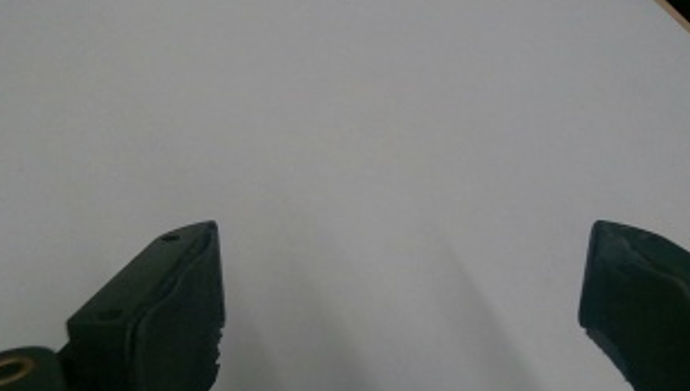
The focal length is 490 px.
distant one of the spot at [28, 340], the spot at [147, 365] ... The spot at [28, 340]
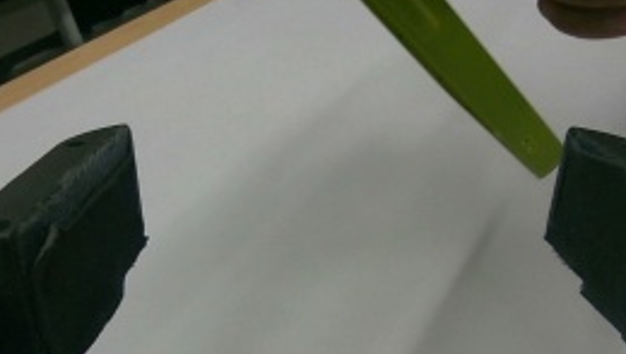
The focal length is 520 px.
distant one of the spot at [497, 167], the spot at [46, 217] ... The spot at [497, 167]
